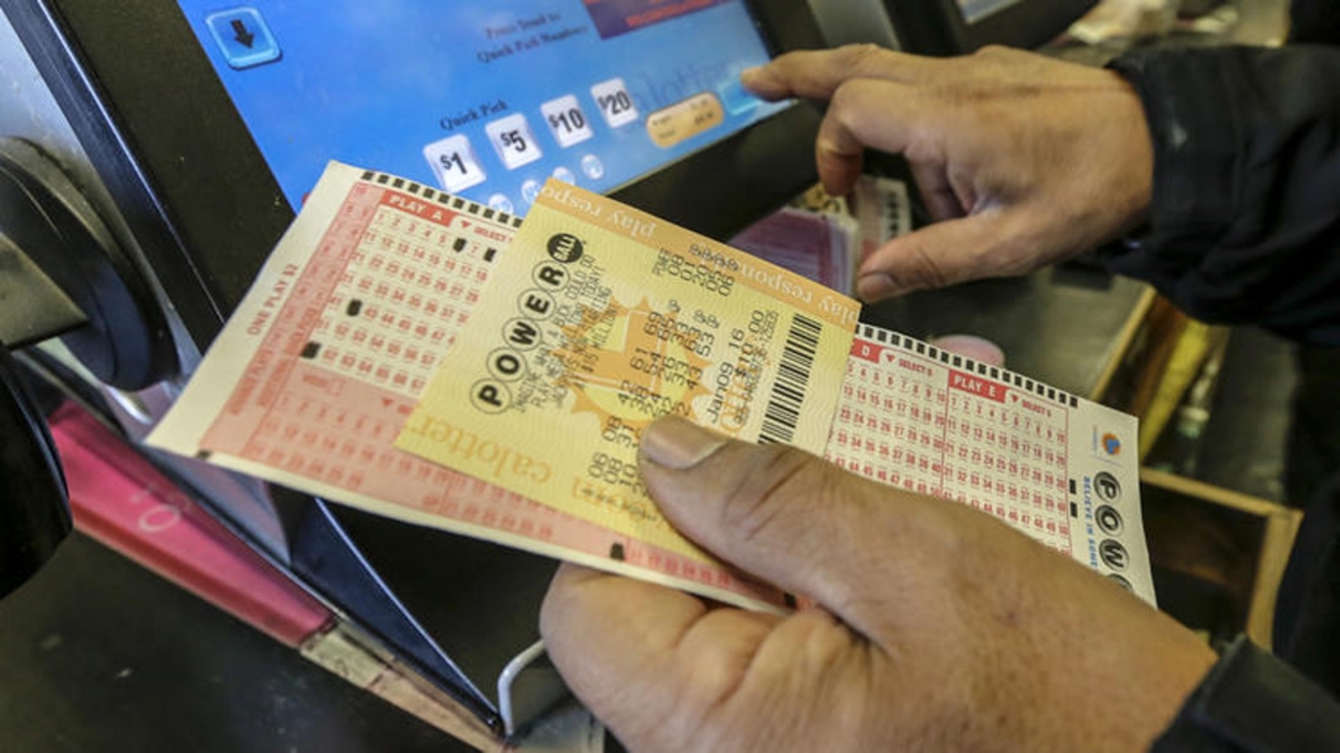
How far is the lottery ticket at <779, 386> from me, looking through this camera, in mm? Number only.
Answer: 245
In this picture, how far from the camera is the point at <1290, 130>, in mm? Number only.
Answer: 327
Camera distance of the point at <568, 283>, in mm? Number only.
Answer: 238
